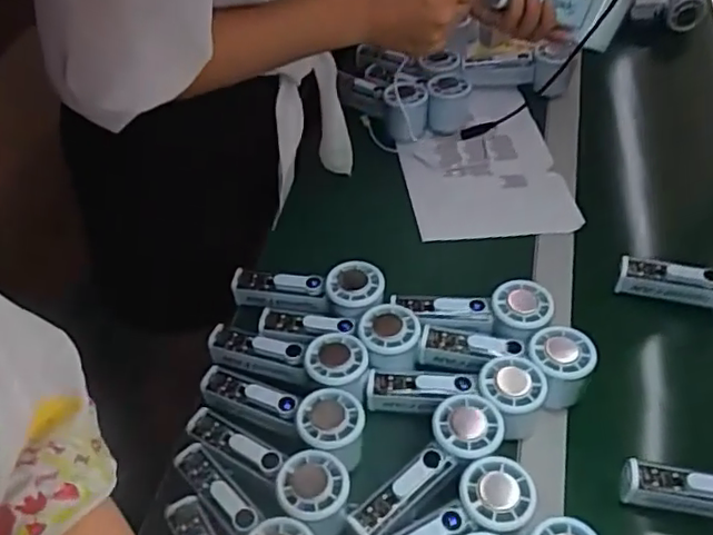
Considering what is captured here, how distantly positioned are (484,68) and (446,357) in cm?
49.0

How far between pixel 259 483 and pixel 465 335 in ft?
0.795

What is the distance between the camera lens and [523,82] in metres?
0.962

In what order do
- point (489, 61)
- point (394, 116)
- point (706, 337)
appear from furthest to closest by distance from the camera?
point (489, 61) > point (394, 116) > point (706, 337)

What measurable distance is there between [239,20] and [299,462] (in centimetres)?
35.8

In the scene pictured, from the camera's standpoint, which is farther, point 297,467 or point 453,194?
point 453,194

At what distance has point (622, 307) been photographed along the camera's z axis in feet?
2.512

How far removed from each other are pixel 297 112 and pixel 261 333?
212 millimetres

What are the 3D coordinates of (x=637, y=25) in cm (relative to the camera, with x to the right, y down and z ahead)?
(45.1, -38.9, 111.9)

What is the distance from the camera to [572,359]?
610mm

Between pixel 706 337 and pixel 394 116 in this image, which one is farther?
pixel 394 116

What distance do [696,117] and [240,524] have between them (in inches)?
42.57

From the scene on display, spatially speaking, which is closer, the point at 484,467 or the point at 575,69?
the point at 484,467

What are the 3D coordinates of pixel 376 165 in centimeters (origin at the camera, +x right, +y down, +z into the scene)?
(2.5, -13.3, 88.0)

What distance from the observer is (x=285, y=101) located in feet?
2.029

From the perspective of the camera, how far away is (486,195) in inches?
33.90

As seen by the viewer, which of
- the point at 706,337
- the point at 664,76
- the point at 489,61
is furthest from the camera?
the point at 664,76

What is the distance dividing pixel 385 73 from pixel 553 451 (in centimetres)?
58.6

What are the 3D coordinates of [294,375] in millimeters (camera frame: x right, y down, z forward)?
(-58, 100, 608)

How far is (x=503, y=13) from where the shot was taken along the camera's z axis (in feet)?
2.041

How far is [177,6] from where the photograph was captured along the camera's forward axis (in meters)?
0.437

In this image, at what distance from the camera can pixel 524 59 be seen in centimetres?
94.0

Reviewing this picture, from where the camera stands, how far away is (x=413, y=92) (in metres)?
0.857
